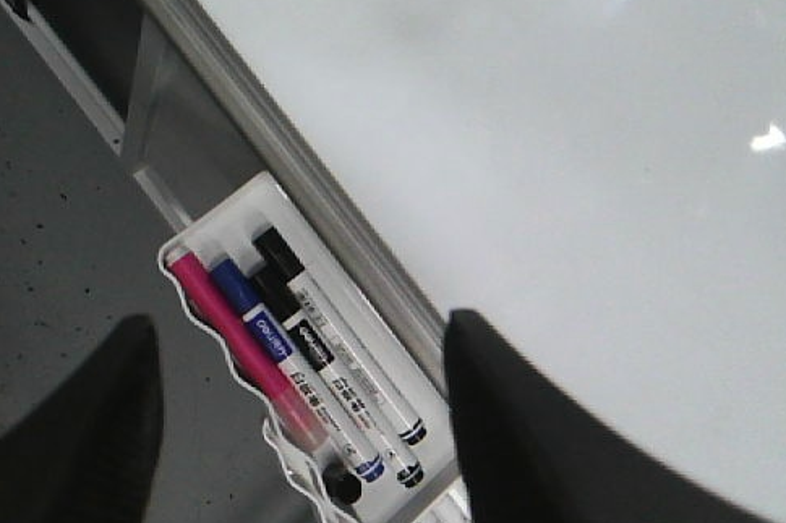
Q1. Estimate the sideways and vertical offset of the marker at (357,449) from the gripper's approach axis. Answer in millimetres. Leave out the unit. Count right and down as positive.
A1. (+28, +229)

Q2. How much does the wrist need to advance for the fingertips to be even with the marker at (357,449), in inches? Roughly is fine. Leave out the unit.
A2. 10

